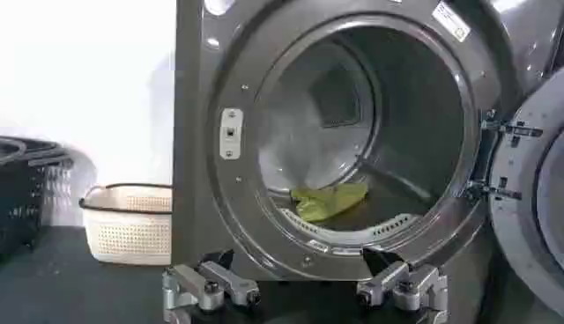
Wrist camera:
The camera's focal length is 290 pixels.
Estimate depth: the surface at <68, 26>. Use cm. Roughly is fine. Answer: around 6 cm
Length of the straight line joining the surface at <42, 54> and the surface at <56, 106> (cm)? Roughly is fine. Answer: around 1 cm
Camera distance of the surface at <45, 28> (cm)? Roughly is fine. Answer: around 6 cm
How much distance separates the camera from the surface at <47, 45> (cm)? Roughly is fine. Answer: around 7 cm
